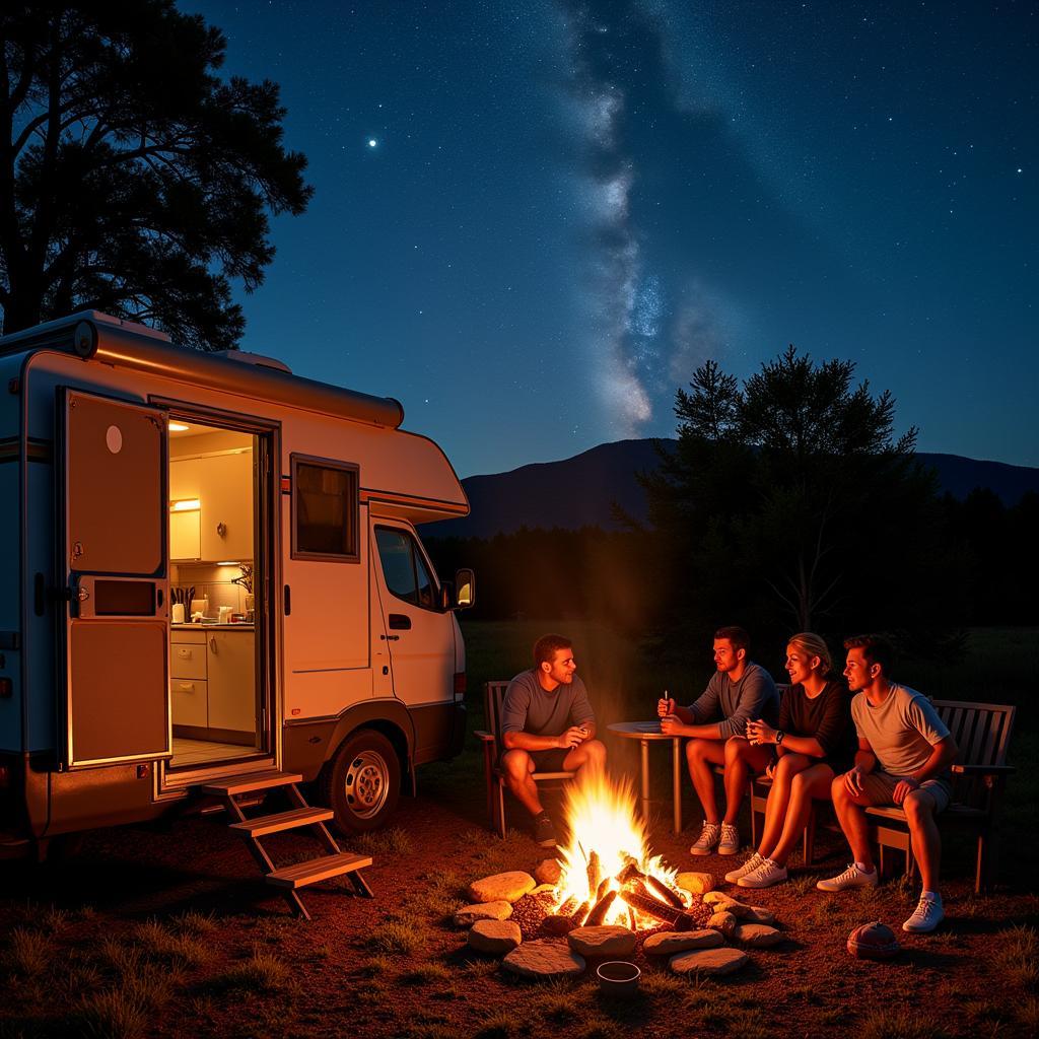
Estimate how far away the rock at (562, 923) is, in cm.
467.6
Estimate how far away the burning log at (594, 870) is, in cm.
503.5
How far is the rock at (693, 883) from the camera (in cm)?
521.1
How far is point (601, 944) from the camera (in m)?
4.352
